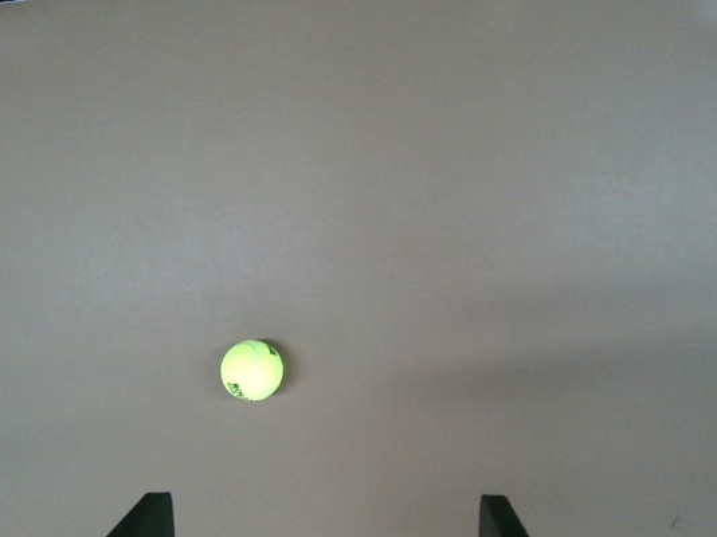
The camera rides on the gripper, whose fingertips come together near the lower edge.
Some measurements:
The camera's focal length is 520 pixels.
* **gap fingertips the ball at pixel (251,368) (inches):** 17
